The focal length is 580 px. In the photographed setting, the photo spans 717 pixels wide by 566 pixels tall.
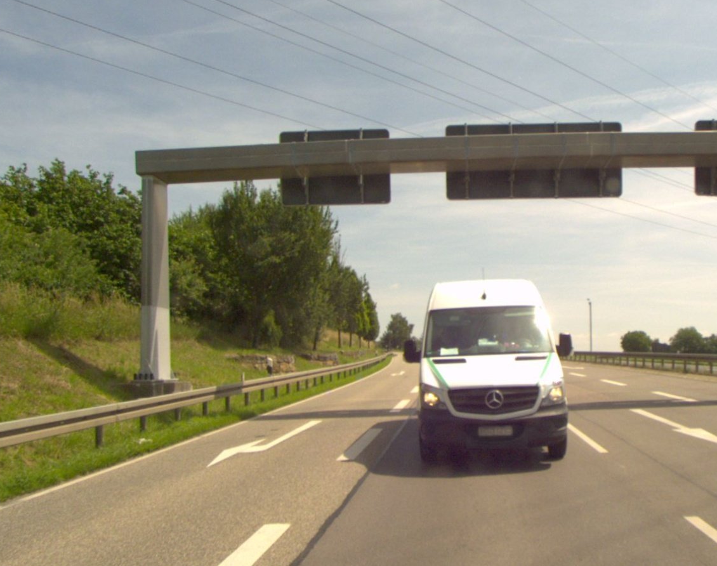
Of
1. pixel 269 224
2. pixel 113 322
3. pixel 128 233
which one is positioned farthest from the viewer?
pixel 269 224

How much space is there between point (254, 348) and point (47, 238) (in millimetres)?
11110

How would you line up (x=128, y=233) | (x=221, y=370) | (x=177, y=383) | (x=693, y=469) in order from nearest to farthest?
(x=693, y=469), (x=177, y=383), (x=221, y=370), (x=128, y=233)

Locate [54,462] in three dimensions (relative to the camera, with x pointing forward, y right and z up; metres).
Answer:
(10.49, -4.95, -3.08)

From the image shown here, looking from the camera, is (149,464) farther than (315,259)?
No

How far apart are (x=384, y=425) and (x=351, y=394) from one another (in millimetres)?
8593

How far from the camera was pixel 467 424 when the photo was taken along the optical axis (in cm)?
658

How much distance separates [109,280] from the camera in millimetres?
22785

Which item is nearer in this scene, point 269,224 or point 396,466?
point 396,466

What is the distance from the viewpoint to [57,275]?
18870 mm

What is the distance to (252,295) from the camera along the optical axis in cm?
2786

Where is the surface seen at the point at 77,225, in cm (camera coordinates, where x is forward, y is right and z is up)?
(2255, -935, 180)

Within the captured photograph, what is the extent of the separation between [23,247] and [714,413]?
1865cm

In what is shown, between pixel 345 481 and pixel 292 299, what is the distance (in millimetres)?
20481

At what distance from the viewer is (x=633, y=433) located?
9.29 metres

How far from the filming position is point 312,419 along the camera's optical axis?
46.2ft

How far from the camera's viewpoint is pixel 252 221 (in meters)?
27.6

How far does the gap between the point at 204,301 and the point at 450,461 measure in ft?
64.6

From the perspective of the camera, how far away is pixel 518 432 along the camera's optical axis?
6.62 meters

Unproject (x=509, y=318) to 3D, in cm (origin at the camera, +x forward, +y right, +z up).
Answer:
(818, 226, -51)

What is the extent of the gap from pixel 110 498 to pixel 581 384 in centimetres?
1740

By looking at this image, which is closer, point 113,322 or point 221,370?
point 113,322

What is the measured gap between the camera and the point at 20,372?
1341cm
